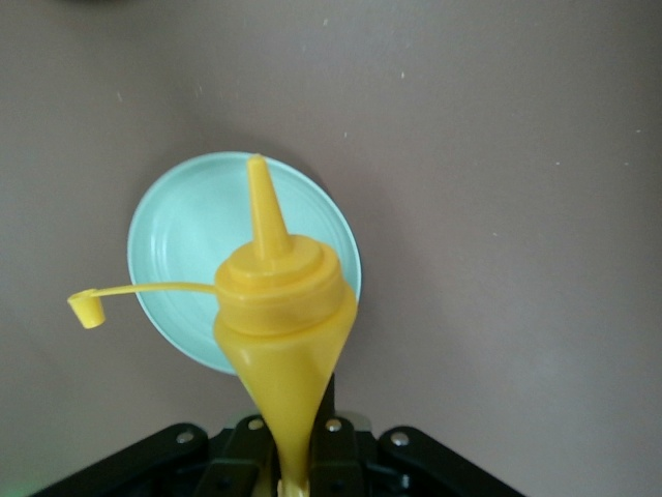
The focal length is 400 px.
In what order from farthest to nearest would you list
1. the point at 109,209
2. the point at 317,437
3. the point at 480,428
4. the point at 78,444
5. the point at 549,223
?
the point at 78,444
the point at 480,428
the point at 109,209
the point at 549,223
the point at 317,437

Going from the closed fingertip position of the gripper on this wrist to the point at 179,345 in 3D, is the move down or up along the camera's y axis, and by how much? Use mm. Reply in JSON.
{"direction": "down", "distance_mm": 27}

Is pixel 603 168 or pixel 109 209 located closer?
pixel 603 168

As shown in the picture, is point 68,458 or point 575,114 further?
point 68,458

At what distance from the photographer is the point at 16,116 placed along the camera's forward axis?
33.6 centimetres

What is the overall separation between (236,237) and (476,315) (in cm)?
22.4

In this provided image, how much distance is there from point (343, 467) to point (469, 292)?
0.287m

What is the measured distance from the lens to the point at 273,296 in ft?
0.377

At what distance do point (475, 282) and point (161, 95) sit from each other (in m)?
0.306

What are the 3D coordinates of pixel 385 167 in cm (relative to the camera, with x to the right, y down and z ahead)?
(4.2, -6.8, 32.6)

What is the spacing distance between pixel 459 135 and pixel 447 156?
0.74 inches

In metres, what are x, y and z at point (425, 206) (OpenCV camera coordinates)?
(0.077, -0.037, 0.333)

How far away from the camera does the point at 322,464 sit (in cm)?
9.4

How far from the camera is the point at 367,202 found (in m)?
0.336

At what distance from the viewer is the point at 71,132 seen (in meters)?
0.337

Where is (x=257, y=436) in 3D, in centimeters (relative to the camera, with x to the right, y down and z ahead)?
(-2.2, 5.2, 11.2)

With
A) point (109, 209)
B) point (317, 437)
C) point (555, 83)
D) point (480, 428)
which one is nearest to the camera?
point (317, 437)

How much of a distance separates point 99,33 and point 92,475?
33.5cm

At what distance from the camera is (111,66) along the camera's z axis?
0.317 meters

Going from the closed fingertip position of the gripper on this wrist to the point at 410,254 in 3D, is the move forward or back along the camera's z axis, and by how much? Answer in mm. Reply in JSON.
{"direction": "forward", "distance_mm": 184}

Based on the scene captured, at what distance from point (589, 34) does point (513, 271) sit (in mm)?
186

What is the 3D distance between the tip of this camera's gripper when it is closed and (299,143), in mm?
218

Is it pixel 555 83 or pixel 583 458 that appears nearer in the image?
pixel 555 83

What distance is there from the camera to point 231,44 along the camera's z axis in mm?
306

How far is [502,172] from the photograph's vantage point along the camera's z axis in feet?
1.050

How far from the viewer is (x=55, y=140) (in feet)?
1.116

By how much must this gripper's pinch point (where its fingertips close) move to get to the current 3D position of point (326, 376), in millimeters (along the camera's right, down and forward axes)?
(9, -21, -41)
